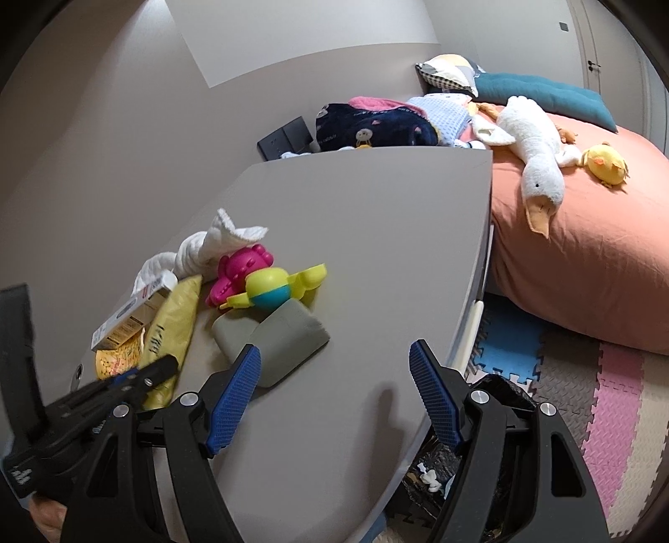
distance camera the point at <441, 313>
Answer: 0.149m.
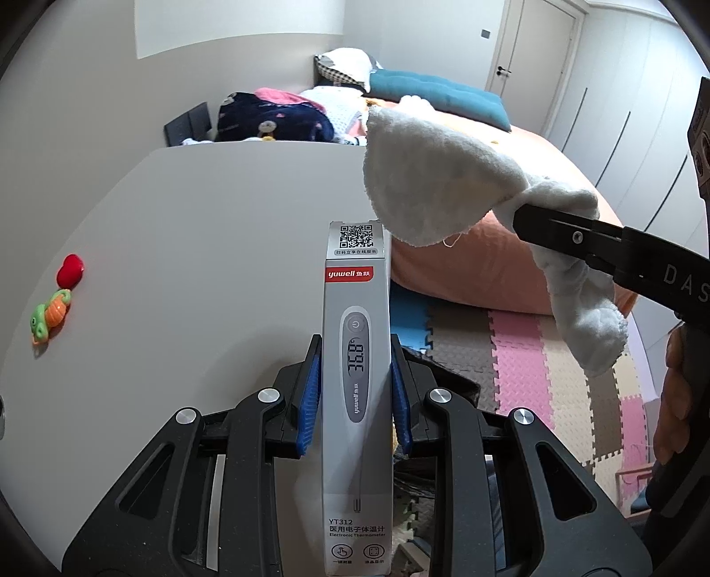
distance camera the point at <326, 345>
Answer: 0.101m.
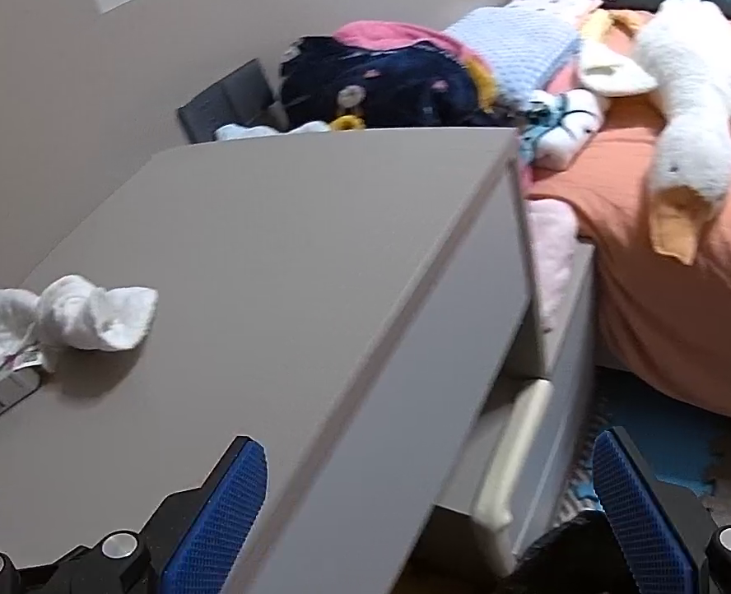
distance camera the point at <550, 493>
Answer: 0.729m.
